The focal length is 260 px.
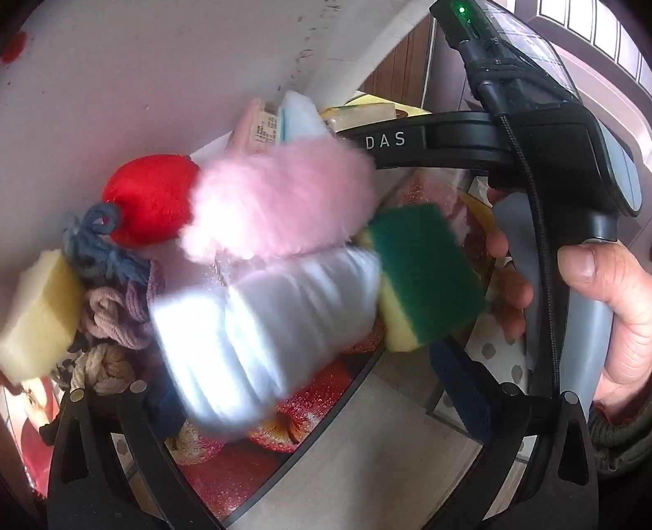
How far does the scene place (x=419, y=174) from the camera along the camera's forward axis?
0.18 m

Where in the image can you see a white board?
[140, 78]

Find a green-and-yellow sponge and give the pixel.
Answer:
(422, 276)

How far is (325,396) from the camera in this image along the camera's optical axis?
0.320 feet

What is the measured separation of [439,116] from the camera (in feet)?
0.24

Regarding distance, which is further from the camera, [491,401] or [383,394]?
[383,394]

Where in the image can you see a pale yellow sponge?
[37, 318]

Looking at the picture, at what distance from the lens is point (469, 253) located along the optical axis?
0.453 ft

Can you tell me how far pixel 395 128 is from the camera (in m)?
0.09

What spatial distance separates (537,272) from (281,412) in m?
0.12

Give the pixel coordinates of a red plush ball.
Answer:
(148,201)

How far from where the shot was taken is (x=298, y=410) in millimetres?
94

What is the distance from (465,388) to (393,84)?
0.46 metres

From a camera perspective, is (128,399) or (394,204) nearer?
(128,399)

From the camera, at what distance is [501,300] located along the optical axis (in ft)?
0.39

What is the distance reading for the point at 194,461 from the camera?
0.08 meters

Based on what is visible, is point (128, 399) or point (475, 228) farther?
point (475, 228)

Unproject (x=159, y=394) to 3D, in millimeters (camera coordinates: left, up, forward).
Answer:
(52, -41, 60)

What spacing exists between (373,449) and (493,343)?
78 mm

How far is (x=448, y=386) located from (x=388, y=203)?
0.12 meters

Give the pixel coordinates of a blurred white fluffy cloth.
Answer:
(265, 326)

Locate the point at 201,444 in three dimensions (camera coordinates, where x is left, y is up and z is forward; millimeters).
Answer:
(54, -79, 82)
